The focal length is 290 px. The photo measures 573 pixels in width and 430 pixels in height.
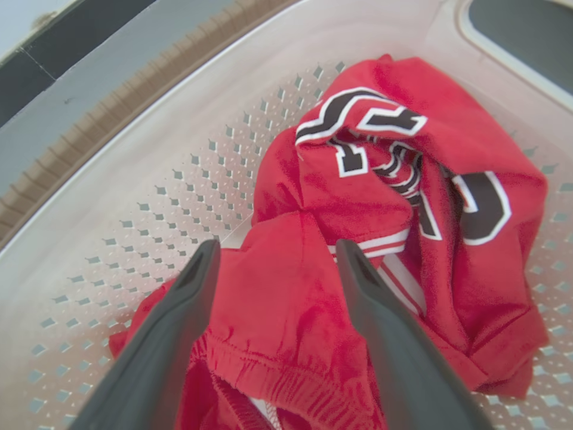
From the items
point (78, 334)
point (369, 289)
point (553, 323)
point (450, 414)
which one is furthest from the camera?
point (78, 334)

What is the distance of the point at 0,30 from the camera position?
25.1cm

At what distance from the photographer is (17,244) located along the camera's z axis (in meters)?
0.120

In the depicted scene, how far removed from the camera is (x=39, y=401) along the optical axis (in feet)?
0.501

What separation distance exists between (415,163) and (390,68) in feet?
0.157

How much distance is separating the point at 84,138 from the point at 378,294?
12.5 centimetres

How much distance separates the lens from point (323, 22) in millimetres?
136

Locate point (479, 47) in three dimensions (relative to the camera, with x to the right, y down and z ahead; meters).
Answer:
(0.081, -0.070, 0.118)

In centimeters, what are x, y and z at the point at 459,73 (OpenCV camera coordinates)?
(7.8, -6.4, 12.9)

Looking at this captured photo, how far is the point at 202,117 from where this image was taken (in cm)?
15.1

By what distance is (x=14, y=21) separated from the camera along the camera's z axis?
25.4cm

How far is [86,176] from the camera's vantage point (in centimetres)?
12.8

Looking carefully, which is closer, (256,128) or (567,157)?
(567,157)

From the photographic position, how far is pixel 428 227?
0.474 ft

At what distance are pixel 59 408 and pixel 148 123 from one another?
170 millimetres

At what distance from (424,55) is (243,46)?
0.086m

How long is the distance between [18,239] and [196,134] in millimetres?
91

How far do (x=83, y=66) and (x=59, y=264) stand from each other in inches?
11.48

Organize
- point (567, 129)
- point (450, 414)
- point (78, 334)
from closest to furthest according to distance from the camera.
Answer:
point (450, 414) → point (567, 129) → point (78, 334)

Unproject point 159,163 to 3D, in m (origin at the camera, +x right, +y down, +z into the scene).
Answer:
(-0.067, -0.027, 0.153)

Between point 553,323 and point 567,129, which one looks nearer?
point 567,129

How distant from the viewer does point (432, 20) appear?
12.3 centimetres

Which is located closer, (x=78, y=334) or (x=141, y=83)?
(x=141, y=83)
